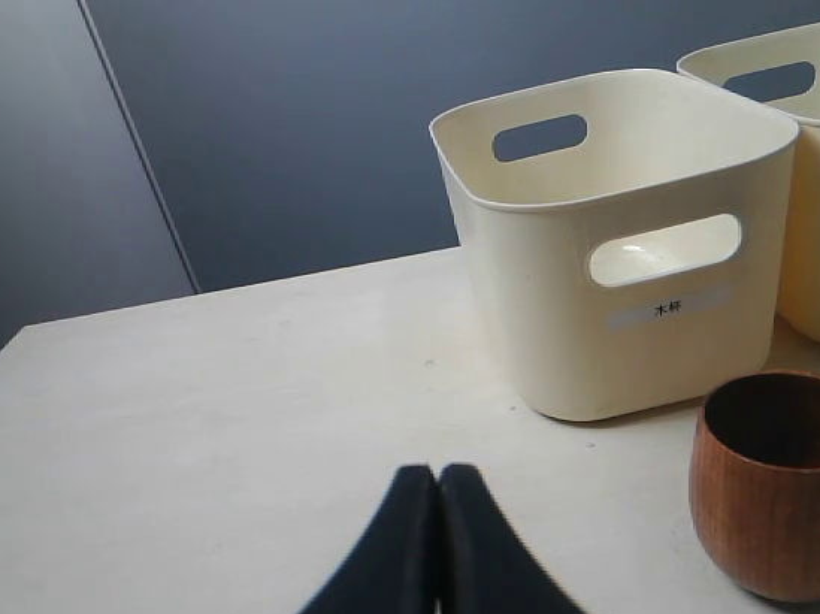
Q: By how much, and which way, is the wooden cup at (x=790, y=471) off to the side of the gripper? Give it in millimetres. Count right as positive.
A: 137
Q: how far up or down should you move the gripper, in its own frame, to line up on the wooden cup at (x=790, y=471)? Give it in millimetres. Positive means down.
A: 80
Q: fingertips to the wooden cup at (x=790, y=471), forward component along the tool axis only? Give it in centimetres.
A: 14.5
